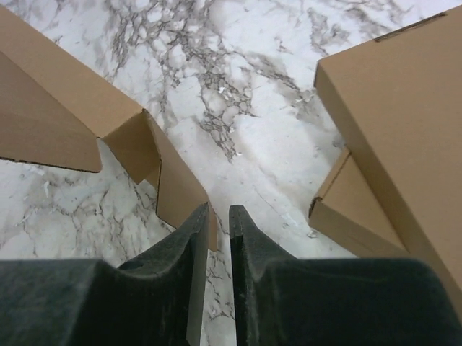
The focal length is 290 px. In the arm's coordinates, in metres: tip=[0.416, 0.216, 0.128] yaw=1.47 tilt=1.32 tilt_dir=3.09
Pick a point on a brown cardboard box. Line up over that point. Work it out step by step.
Brown cardboard box: at (58, 106)
Going straight down, the gripper lands at: (244, 247)
Error right in the picture ≈ -0.084 m
Error up in the picture ≈ 0.053 m
Picture right, in the arm's axes = (cos(yaw), sin(yaw)) = (cos(1.47), sin(1.47)) = (0.101, 0.995)
Picture up, in the arm's axes = (-sin(yaw), cos(yaw)) = (-0.995, 0.101)
Move = error right * picture right + error up * picture up = -0.084 * (0.101, 0.995) + 0.053 * (-0.995, 0.101) = (-0.061, -0.078) m
New position = tip + move = (0.416, 0.216) + (-0.061, -0.078) = (0.355, 0.138) m
Distance to move = sqrt((-0.061)^2 + (-0.078)^2) = 0.099 m
Lined up to begin with (within 0.02 m)? 0.099 >= 0.02, so no
